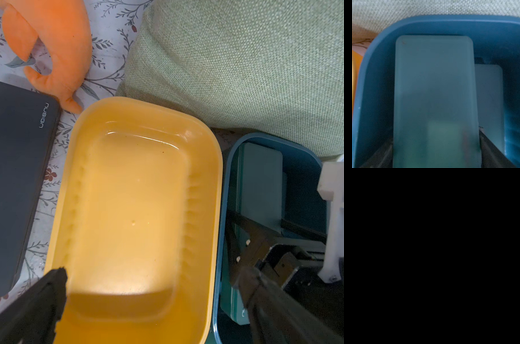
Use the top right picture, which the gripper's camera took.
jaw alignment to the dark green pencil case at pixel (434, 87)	4 mm left, then 51 mm up.
